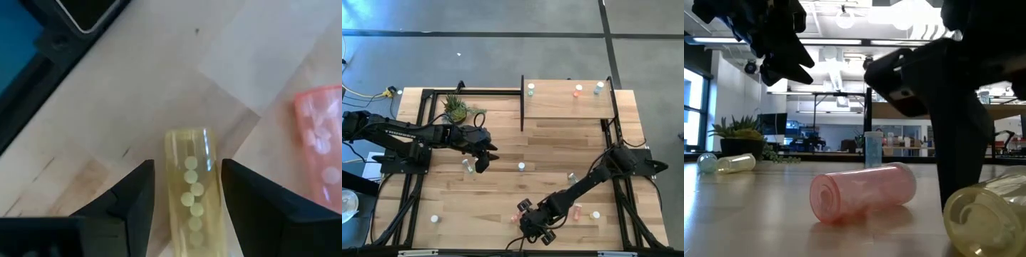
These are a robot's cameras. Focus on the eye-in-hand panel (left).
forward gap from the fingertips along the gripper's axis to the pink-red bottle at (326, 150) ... 0.3in
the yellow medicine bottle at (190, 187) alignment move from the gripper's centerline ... 0.0in to the left and 0.4in down
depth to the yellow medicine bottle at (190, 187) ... 4.4in
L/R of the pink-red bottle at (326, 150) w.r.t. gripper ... right
